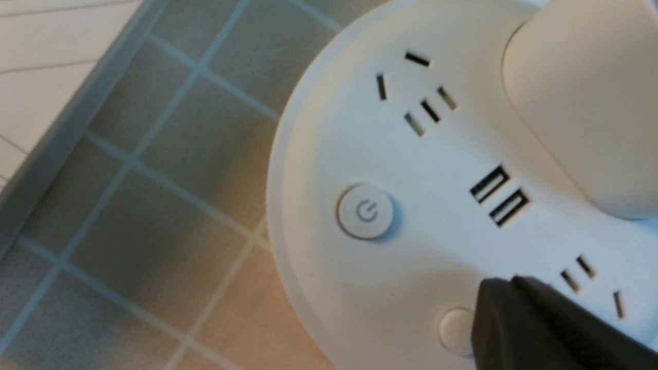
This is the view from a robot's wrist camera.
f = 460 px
Q1. If a banner gradually covered the image from the top down, which of the plain round button seen at column 454, row 329 or the power-symbol button seen at column 366, row 211 would be hidden first?
1) the power-symbol button
2) the plain round button
A1. 1

Q2. Suppose you tipped the photo onto its side so its top edge faced right. Which of the power-symbol button seen at column 366, row 211 or the plain round button seen at column 454, row 329 would sit nearer the left edge?
1) the power-symbol button
2) the plain round button
A2. 2

